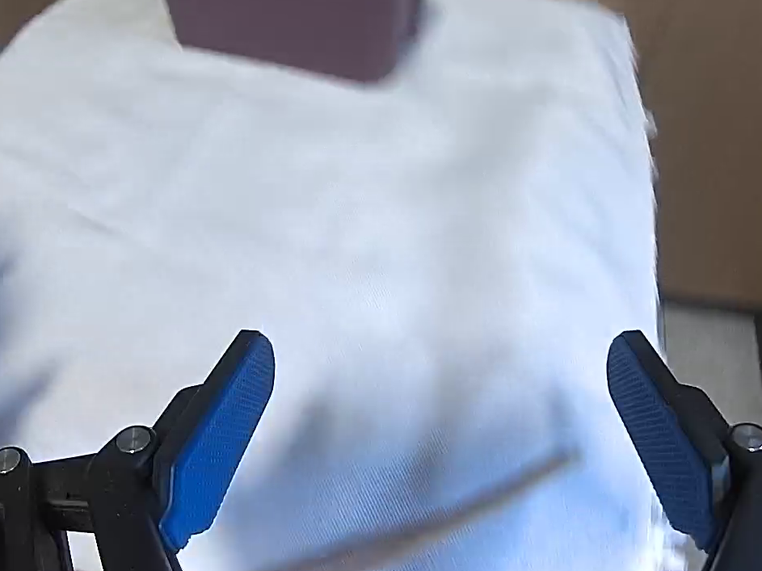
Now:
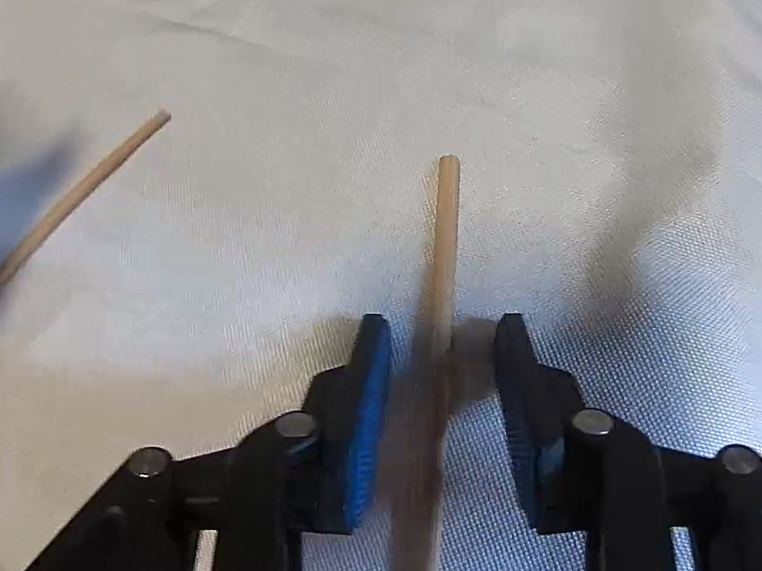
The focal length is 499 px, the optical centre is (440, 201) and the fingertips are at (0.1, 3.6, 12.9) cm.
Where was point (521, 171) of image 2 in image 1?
[357, 368]
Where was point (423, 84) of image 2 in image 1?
[284, 293]
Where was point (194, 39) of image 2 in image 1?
[102, 239]
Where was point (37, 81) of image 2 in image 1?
out of view
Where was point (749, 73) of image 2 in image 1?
[552, 266]
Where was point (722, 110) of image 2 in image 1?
[524, 306]
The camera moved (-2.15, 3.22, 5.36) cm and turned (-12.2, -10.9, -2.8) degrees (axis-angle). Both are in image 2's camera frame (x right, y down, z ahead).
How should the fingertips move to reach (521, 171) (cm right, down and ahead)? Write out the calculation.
Match in image 1: (357, 368)
Lens distortion: too large to triangulate
Estimated depth ≈ 14.7 cm
Right of the camera = (x - centre x) · depth / focal length = (521 - 440) · 14.7 / 499 = 2.4 cm
Down from the camera = (y - centre y) · depth / focal length = (171 - 201) · 14.7 / 499 = -0.9 cm
Offset = (right, down, depth) - fingertips = (2.4, -0.9, 14.7) - (0.1, 3.6, 12.9) = (2.3, -4.5, 1.8) cm
Between the fingers? no
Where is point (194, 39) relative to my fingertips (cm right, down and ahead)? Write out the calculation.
Match in image 1: (102, 239)
Lens distortion: too large to triangulate
Estimated depth ≈ 18.7 cm
Right of the camera ≈ -10.5 cm
Down from the camera ≈ -6.9 cm
Offset = (right, down, depth) - fingertips = (-10.5, -6.9, 18.7) - (0.1, 3.6, 12.9) = (-10.6, -10.5, 5.8) cm
Between the fingers? no
